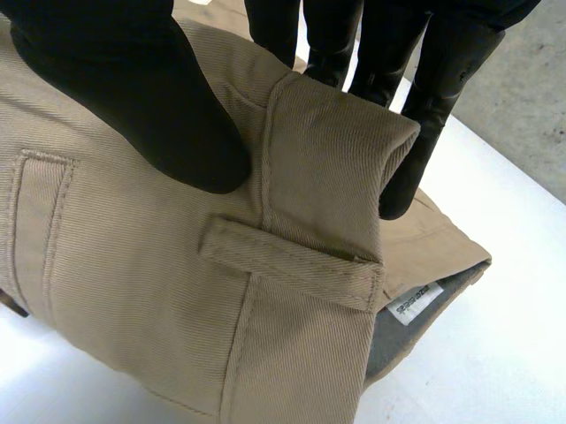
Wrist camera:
[request] Looking at this photo, what's the depth of the spot at 545,160? A rough figure will do.
[reply] 574 mm
